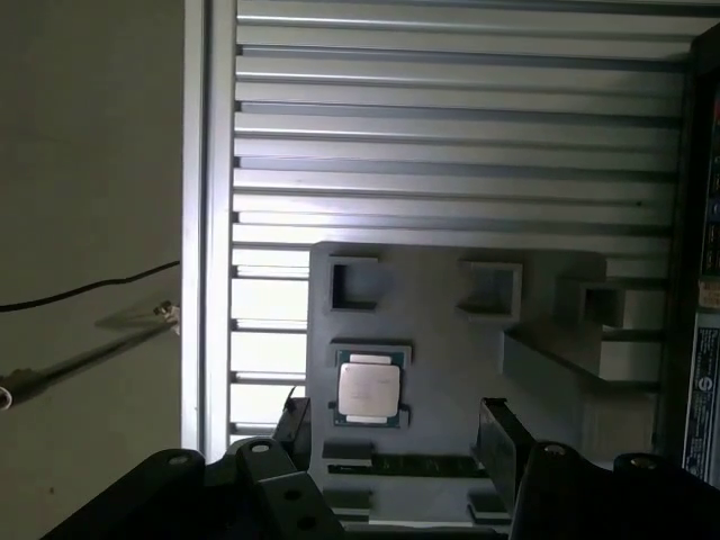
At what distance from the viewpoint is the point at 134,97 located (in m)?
1.11

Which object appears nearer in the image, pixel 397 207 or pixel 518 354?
pixel 518 354

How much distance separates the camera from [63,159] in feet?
3.66

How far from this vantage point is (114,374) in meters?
1.16

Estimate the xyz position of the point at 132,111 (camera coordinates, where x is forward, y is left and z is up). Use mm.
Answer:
(1108, 576, 411)

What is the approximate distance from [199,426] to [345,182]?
0.700 ft

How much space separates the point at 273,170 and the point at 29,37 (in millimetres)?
1199

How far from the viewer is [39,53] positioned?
1.10m

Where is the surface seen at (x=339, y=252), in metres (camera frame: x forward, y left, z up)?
(0.322, 0.016, 0.016)

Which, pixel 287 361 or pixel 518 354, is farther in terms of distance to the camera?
pixel 287 361

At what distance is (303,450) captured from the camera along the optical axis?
0.424 feet

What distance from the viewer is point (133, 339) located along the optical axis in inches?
26.77

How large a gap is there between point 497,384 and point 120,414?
114.9 cm

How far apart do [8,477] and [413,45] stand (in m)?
1.48

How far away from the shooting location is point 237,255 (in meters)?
0.33

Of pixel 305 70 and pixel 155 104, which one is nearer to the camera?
pixel 305 70

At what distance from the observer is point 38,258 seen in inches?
44.54

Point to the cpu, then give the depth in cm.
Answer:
(369, 388), 31.1 cm
